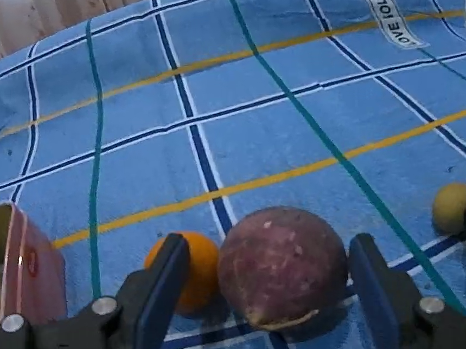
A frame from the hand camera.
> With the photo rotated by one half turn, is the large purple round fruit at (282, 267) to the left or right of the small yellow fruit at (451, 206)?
right
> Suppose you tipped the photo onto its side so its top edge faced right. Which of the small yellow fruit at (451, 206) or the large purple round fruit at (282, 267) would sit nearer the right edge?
the small yellow fruit
